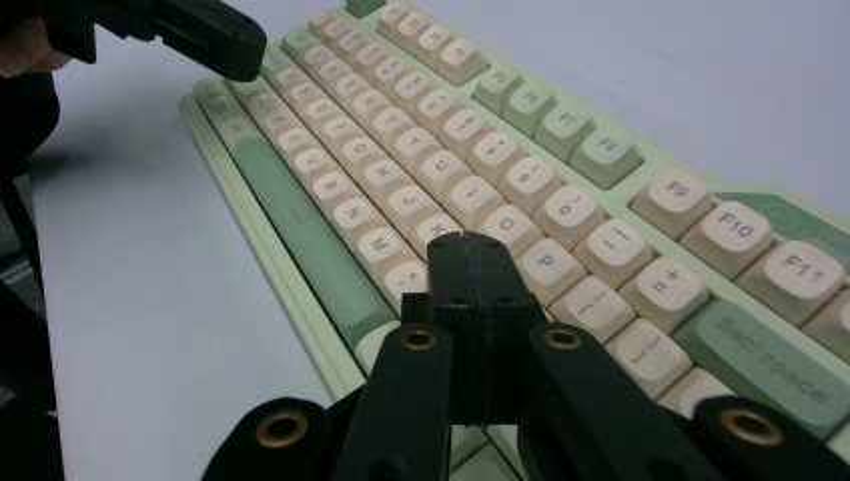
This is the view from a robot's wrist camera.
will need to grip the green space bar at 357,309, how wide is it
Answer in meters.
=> About 0.017 m.
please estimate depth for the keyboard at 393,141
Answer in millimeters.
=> About 185 mm.
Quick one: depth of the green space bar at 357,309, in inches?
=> About 5.6 in.
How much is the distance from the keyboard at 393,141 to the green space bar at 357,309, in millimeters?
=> About 78 mm.
